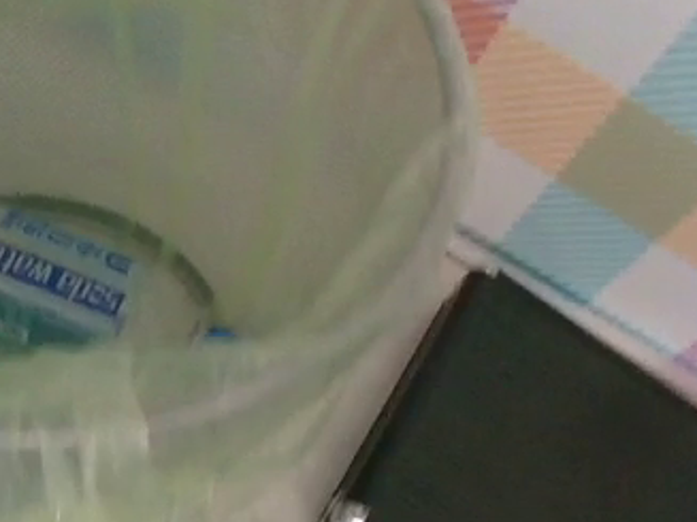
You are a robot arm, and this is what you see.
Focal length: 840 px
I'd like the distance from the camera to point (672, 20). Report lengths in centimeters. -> 45.7 cm
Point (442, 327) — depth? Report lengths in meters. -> 0.507 m
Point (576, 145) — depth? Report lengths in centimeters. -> 54.7 cm
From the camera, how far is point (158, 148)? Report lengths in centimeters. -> 46.8 cm
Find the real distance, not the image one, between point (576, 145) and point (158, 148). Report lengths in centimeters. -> 26.3 cm
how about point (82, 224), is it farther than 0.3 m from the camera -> yes
